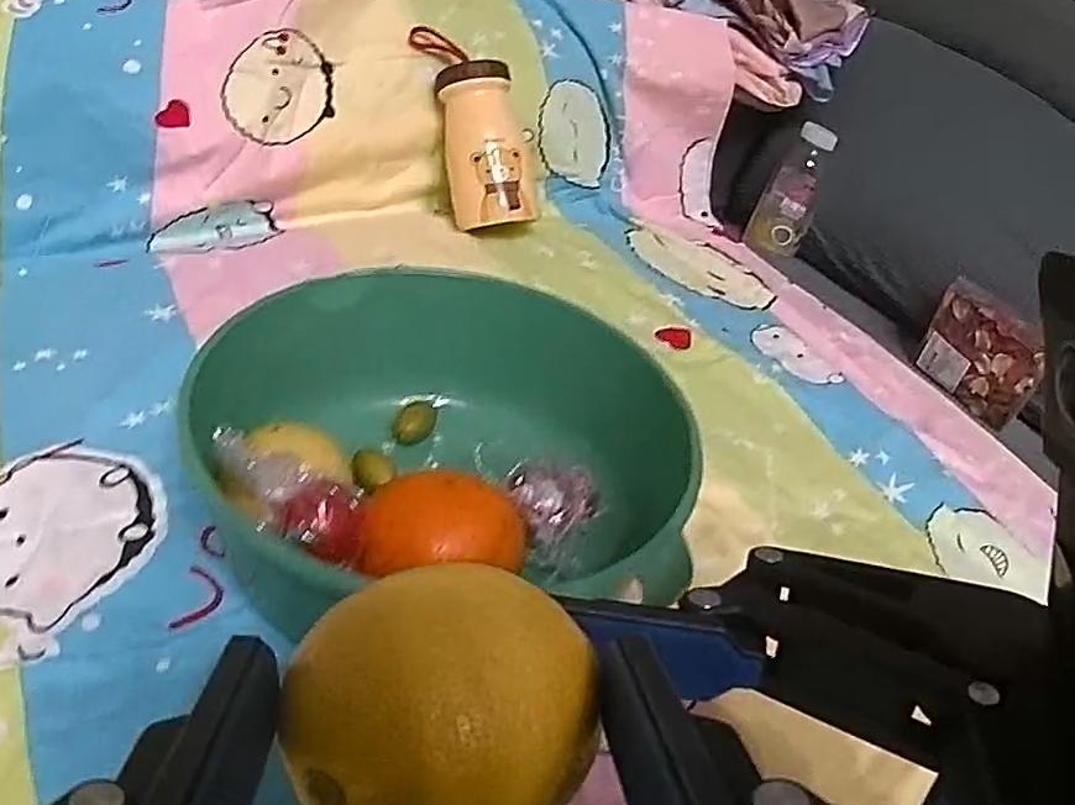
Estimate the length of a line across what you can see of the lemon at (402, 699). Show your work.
True size ≈ 4.8 cm
Opposite edges: (283, 695), (596, 708)
Apparent size = √((596 - 283)² + (708 - 695)²) = 313 px
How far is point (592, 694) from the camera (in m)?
0.114
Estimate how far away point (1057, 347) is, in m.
0.103
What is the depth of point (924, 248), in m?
0.660
